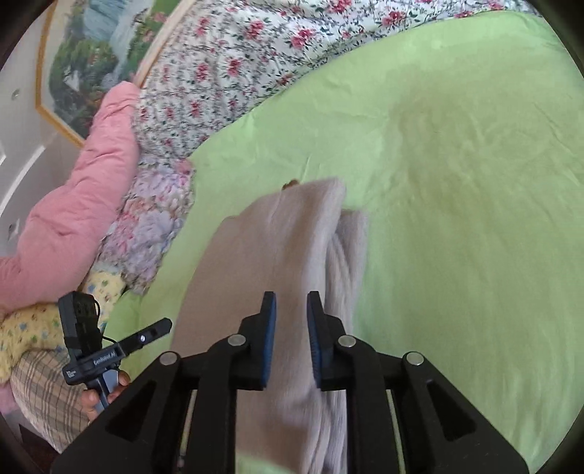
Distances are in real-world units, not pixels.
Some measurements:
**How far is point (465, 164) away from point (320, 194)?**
151 mm.

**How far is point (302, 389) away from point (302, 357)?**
22 mm.

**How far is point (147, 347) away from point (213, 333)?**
347 mm.

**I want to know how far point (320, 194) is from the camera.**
206 mm.

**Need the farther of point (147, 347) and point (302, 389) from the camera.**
Point (147, 347).

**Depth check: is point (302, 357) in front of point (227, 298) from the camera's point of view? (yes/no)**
Yes.

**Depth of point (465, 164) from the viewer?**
157 mm.

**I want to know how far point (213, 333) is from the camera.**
194 mm.

